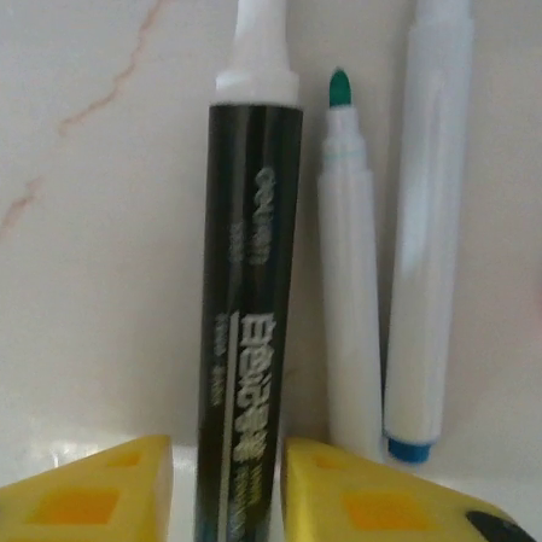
Could you work out how the green-tipped white pen near (350, 254) must move to reach the uncapped black pen near (254, 278), in terms of the camera's left/right, up/down and forward/back?

1.6 centimeters to the left, then 0.4 centimeters down, then 0.6 centimeters back.

Please indicate whether the blue-ended white pen near (429, 217) is to the left or right of the robot's gripper in the image.
A: left
B: right

B

up or down in the image to move the gripper away from the blue-ended white pen near (429, 217)?
A: down
B: up

A

